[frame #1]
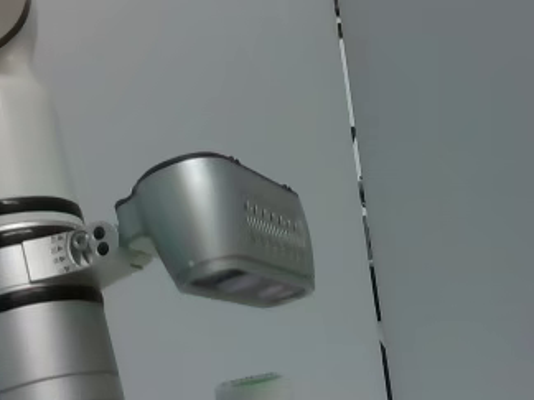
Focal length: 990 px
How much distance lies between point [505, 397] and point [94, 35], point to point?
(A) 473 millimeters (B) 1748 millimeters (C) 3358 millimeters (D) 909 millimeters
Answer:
A
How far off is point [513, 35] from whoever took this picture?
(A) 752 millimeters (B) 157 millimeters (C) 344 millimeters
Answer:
A
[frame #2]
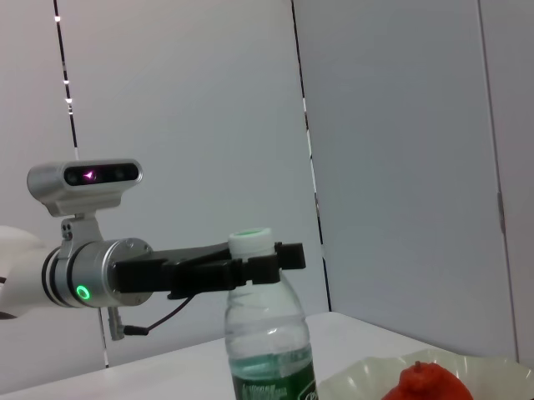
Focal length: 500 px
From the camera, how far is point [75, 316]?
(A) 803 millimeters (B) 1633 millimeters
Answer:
A
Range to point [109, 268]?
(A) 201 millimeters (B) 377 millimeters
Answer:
B
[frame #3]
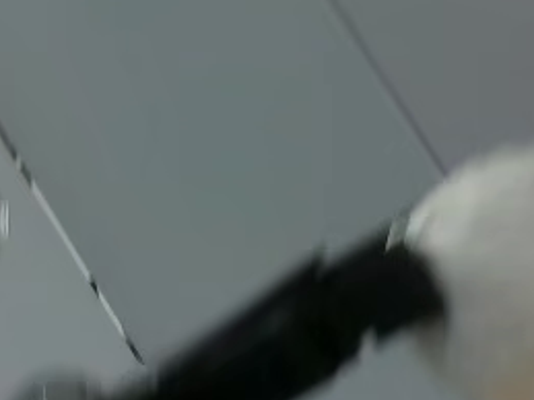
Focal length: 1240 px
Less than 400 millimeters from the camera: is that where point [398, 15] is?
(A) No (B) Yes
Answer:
A
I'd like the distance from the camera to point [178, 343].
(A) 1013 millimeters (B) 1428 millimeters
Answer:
A
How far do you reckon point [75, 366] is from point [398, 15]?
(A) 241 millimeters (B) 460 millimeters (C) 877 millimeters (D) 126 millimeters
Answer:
B
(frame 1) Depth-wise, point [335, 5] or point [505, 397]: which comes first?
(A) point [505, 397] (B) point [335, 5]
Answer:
A
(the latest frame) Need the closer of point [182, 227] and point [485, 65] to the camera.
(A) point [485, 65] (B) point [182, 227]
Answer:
A
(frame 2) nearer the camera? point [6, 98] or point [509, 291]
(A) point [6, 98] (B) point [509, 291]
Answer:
B
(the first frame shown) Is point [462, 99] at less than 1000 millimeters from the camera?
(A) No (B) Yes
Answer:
B
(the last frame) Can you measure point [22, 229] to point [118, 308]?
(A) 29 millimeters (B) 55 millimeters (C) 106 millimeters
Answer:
C
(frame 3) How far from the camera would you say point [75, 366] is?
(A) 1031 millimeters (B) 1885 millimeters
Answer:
A
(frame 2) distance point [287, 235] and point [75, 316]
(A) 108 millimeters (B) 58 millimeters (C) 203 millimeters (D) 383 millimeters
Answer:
D
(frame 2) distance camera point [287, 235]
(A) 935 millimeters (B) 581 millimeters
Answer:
A
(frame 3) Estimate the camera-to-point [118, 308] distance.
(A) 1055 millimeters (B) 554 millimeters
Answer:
A
